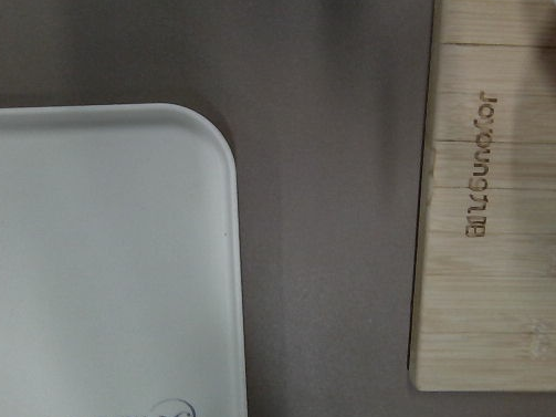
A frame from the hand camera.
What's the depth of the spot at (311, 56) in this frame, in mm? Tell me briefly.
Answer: The range from the camera to the spot at (311, 56) is 251 mm.
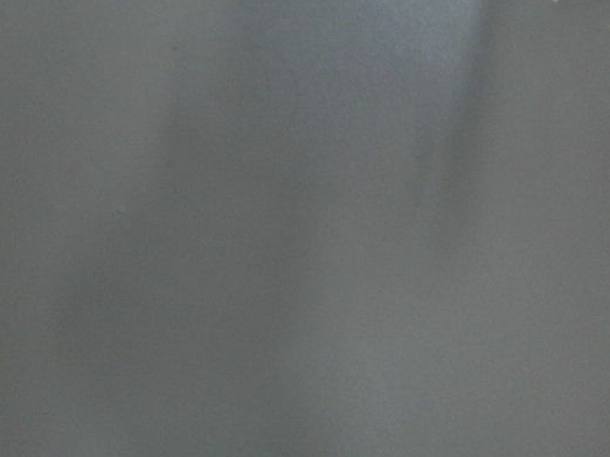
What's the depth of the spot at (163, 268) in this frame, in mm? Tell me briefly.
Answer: The range from the camera to the spot at (163, 268) is 306 mm.
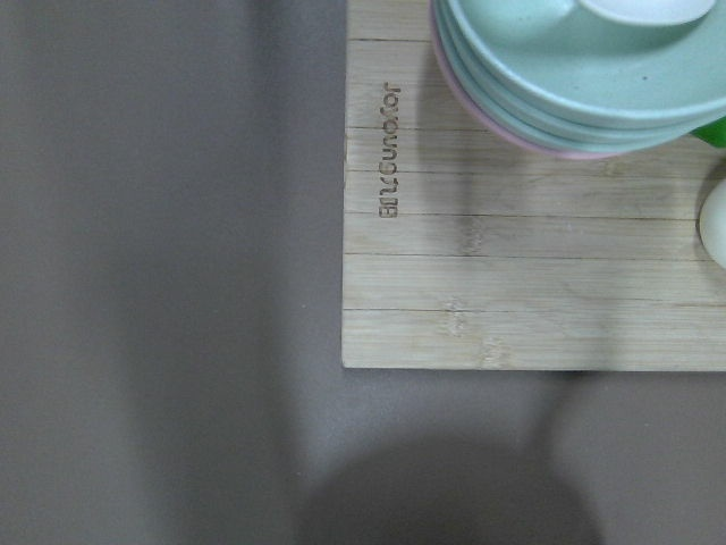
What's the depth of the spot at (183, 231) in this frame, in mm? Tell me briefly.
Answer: The range from the camera to the spot at (183, 231) is 301 mm.
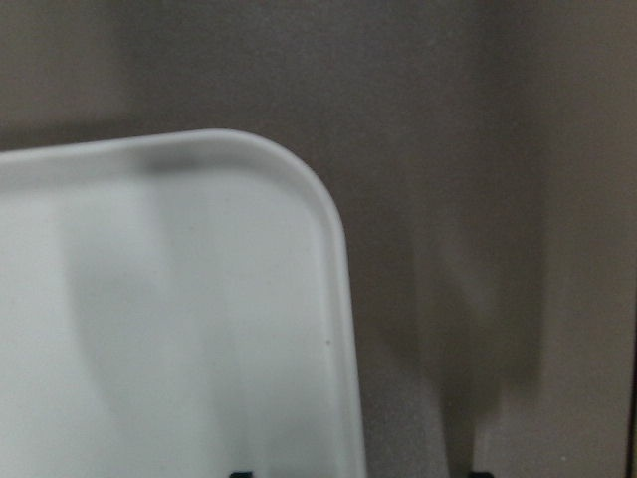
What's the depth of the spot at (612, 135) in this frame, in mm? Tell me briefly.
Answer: The range from the camera to the spot at (612, 135) is 139 mm.
